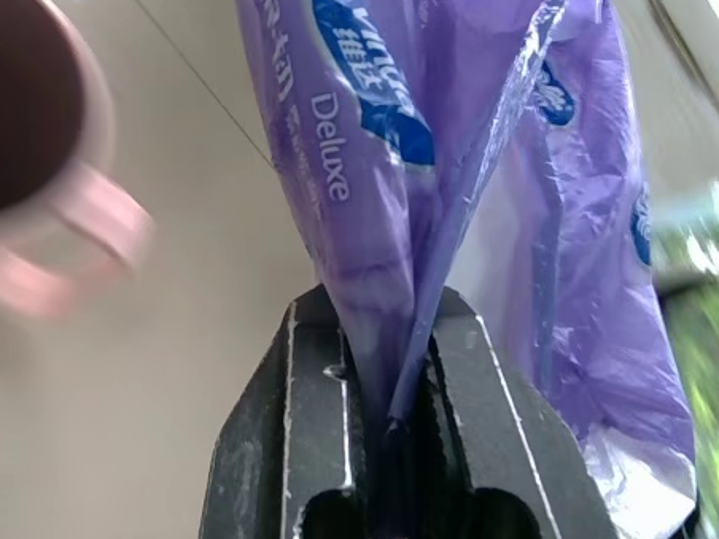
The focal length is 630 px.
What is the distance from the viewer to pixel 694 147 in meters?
0.346

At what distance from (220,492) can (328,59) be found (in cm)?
5.3

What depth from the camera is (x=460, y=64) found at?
10.2cm

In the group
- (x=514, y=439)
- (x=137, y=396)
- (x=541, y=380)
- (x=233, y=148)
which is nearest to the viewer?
(x=514, y=439)

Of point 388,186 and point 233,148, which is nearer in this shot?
point 388,186

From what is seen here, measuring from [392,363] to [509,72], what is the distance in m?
0.047

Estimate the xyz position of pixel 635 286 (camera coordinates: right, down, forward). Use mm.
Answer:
(58, 3, 139)

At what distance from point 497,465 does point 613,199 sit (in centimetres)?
9.1

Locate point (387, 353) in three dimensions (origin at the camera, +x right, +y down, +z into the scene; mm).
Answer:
(3, 9, 72)

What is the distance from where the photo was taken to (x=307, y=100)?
0.257ft

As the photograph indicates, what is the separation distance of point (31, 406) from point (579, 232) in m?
0.174

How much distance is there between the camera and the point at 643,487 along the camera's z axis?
0.414 feet

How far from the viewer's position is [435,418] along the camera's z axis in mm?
67

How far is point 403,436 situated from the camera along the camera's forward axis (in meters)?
0.072

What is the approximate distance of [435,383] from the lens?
0.229ft

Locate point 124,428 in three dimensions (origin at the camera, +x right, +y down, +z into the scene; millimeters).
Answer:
(-83, 57, 219)

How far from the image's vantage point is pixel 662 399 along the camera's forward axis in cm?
13.3

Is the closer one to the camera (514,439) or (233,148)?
(514,439)

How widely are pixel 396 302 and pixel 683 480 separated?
0.088 metres

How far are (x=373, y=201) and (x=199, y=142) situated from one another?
235 mm

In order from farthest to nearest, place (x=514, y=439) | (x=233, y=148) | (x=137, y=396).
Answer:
1. (x=233, y=148)
2. (x=137, y=396)
3. (x=514, y=439)

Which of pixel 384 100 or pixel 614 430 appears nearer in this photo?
pixel 384 100

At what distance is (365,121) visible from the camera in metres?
0.077
